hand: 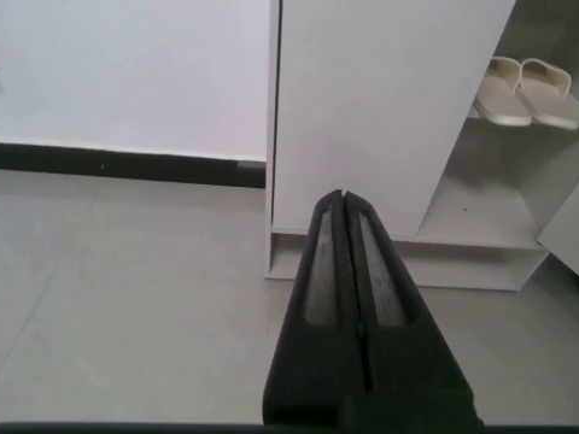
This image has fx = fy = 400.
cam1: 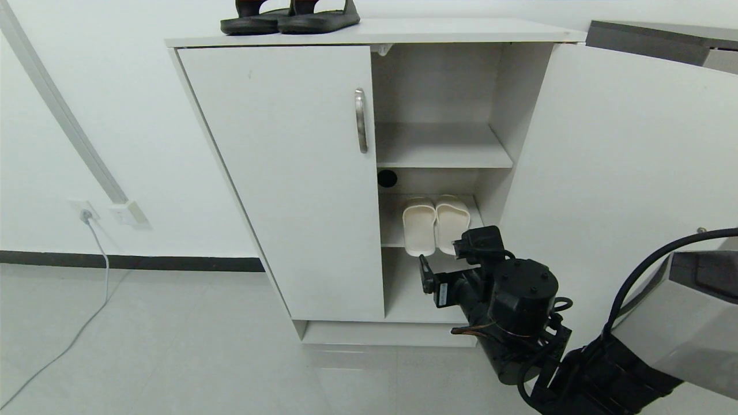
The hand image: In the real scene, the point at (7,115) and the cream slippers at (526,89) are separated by 96.5 cm, point to point.
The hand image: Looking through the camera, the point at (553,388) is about 64.5 cm away.
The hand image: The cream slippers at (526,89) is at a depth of 58.0 cm.
